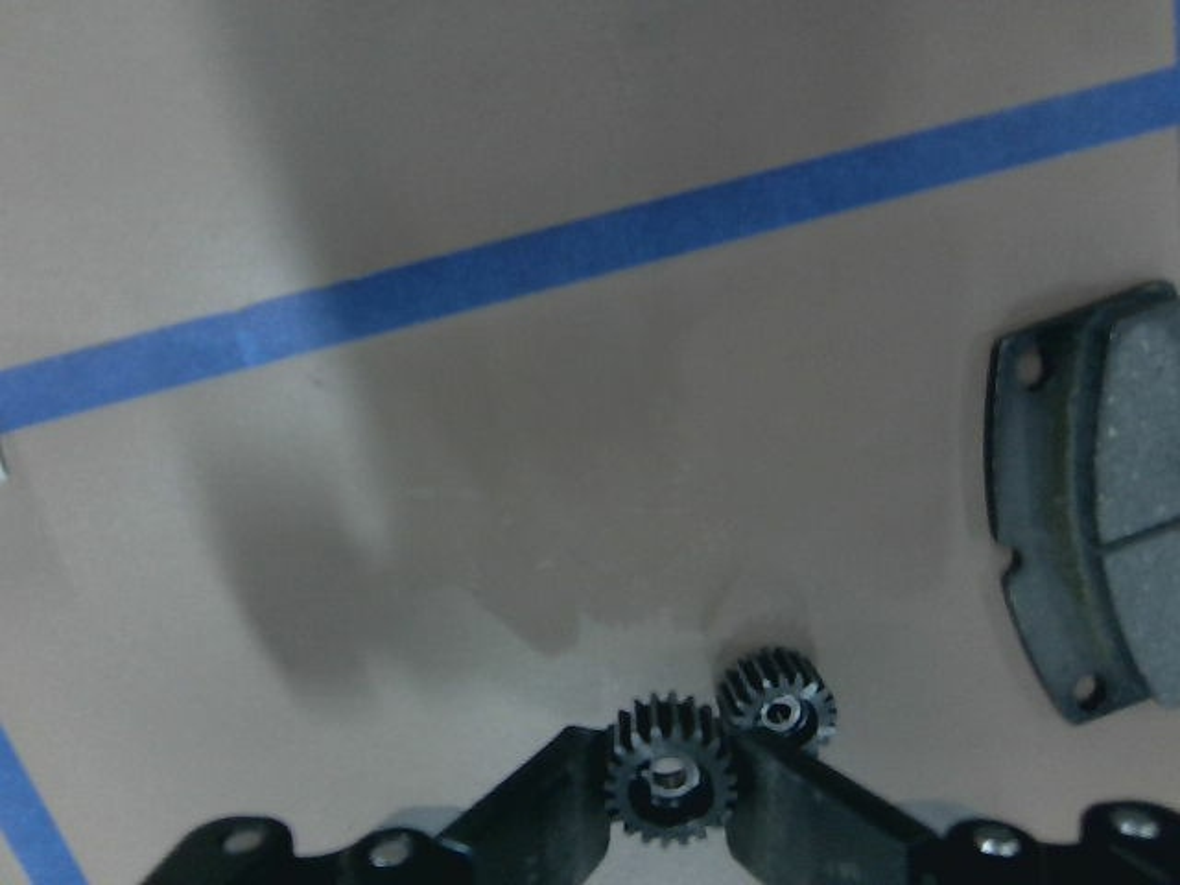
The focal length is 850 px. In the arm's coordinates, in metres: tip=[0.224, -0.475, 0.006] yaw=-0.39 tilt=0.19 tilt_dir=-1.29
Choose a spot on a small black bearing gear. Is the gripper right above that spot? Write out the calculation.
Small black bearing gear: at (670, 773)
Spot straight below the gripper: (661, 752)
Error right in the image ~ -0.001 m
Error up in the image ~ 0.008 m (measured parallel to the ground, though from here the point appears below the landing spot)
Image right, in the arm's axes = (cos(yaw), sin(yaw)) = (cos(-0.39), sin(-0.39)) = (0.925, -0.380)
Image up, in the arm's axes = (-sin(yaw), cos(yaw)) = (0.380, 0.925)
Move = error right * image right + error up * image up = -0.001 * (0.925, -0.380) + 0.008 * (0.380, 0.925) = (0.002, 0.008) m
Goal = tip + move = (0.224, -0.475) + (0.002, 0.008) = (0.226, -0.467) m
Distance to move = sqrt(0.002**2 + 0.008**2) = 0.008 m
Lined up (within 0.02 m)? 0.008 < 0.02, so yes
